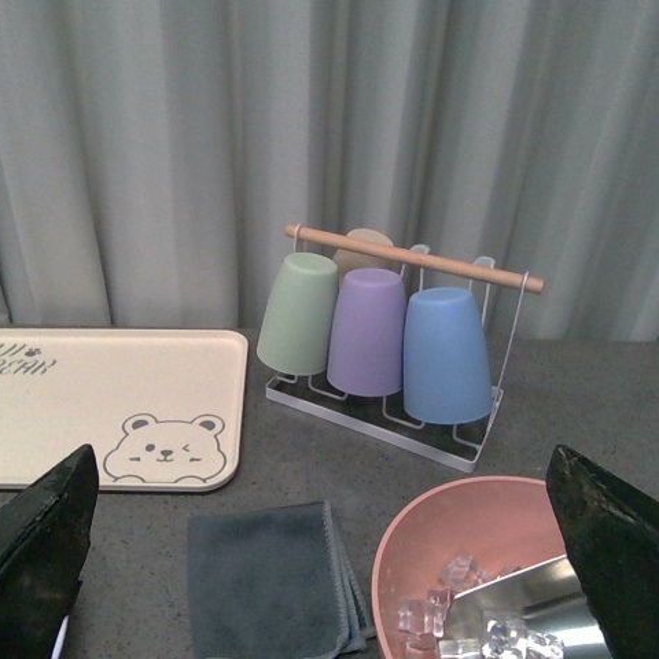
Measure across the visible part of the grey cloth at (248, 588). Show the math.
Physical size: about 12.2 cm
Edges: (188, 596), (353, 576)
Apparent size = sqrt((353 - 188)^2 + (596 - 576)^2) = 166 px
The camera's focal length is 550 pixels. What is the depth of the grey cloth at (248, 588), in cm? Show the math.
Distance from the camera = focal length * physical size / apparent size = 550 * 12.2 / 166 = 40.4 cm
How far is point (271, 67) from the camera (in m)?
0.597
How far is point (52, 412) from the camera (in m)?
0.587
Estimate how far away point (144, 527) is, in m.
0.457
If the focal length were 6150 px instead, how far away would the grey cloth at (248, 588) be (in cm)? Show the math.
Distance from the camera = focal length * physical size / apparent size = 6150 * 12.2 / 166 = 452.0 cm
